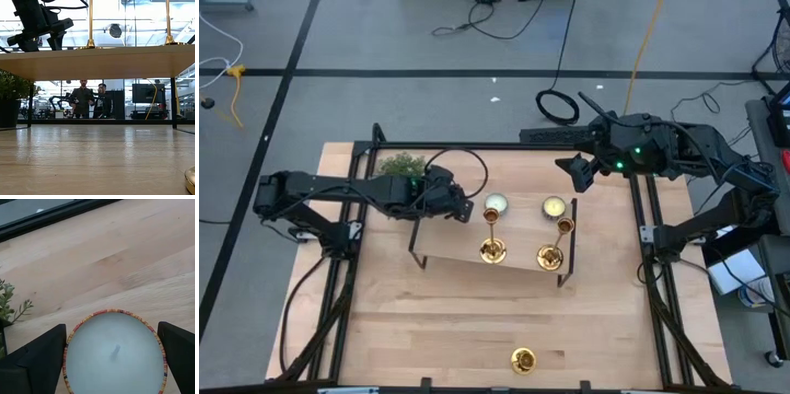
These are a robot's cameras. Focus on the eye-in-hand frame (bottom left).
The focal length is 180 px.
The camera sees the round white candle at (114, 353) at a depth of 10 centimeters.
